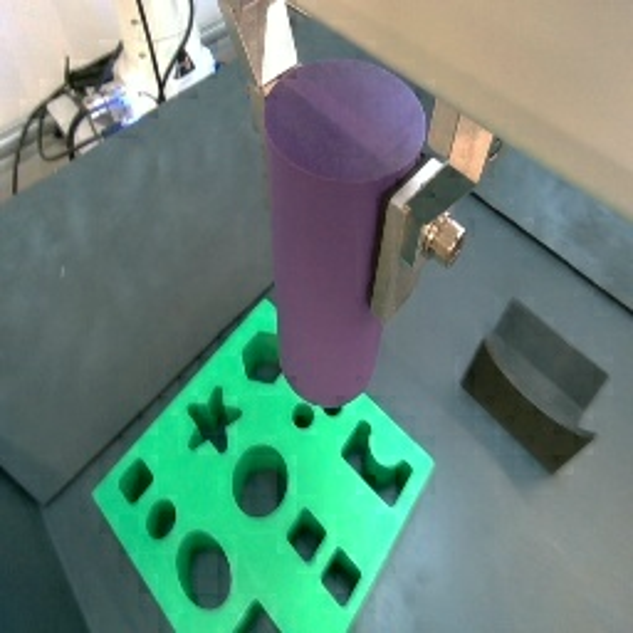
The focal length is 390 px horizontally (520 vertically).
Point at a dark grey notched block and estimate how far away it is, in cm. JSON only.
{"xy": [537, 384], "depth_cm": 45.7}
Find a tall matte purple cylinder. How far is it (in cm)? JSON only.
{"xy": [330, 226], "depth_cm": 11.2}
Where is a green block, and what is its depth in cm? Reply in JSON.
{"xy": [260, 483], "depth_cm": 39.6}
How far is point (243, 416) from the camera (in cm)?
38.5
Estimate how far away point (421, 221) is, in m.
0.105
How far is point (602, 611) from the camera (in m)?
0.354
